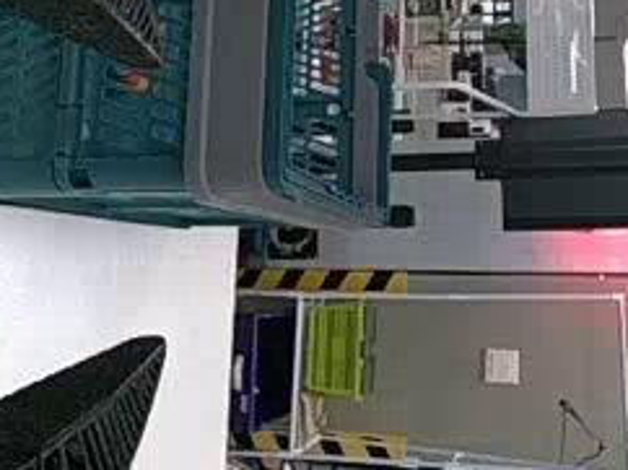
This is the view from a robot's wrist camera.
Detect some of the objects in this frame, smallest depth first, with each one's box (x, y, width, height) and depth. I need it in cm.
green plastic bin: [304, 301, 64, 101], 197.6 cm
dark blue plastic bin: [228, 312, 68, 122], 203.2 cm

